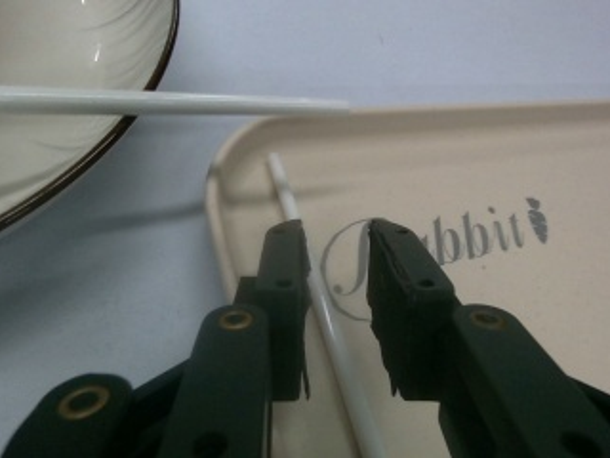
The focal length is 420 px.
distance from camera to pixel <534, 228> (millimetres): 158
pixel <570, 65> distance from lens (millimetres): 232
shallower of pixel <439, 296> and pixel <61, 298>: pixel <439, 296>
